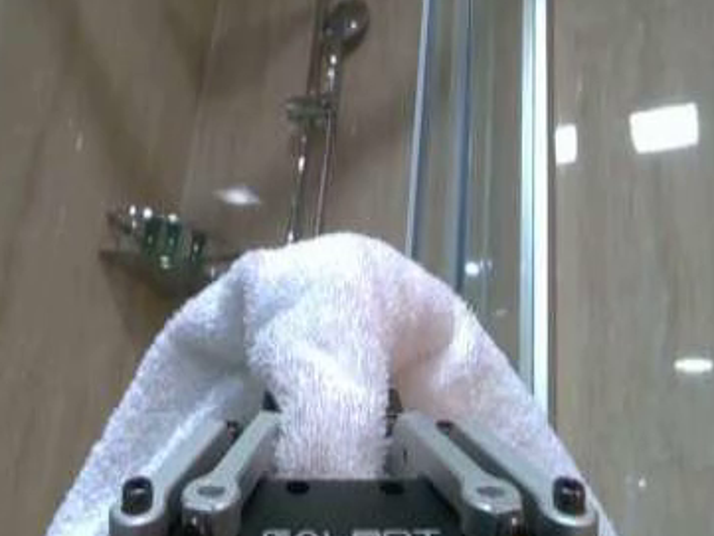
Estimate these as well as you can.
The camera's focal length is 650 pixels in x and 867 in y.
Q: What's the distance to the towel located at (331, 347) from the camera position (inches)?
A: Approx. 8 inches
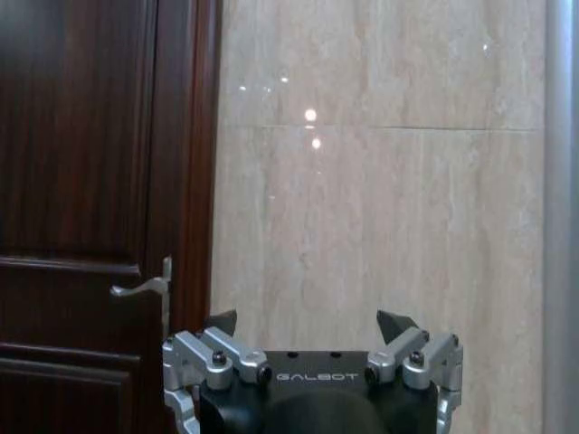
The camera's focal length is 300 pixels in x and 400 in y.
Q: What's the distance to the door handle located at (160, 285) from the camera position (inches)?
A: Approx. 22 inches
